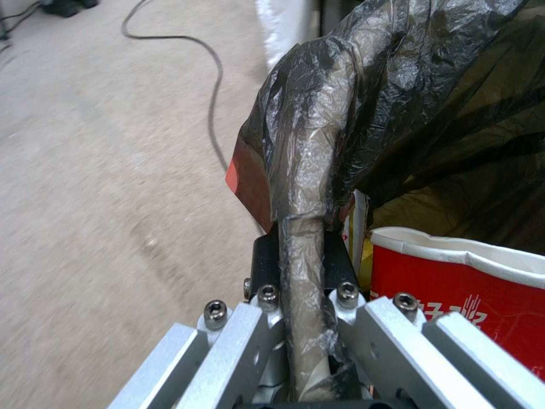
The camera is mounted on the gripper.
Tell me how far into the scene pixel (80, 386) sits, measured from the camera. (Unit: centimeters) about 48.3 cm
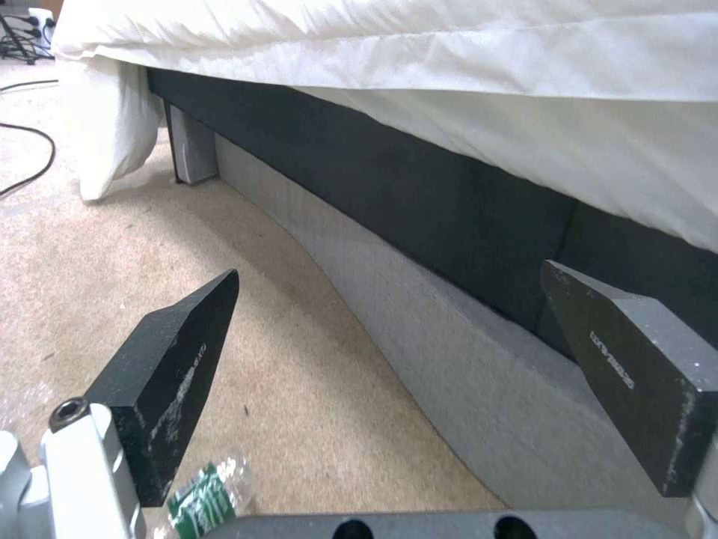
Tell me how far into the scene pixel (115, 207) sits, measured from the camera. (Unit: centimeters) about 90.2 cm
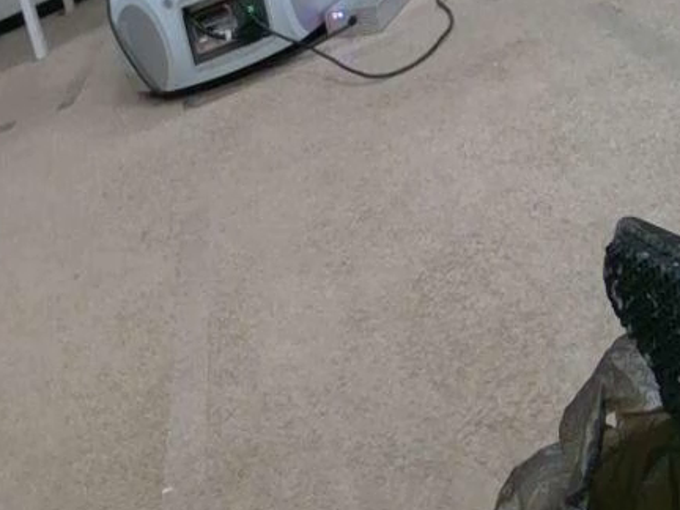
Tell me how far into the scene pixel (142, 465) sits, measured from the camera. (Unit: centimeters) about 80.8 cm
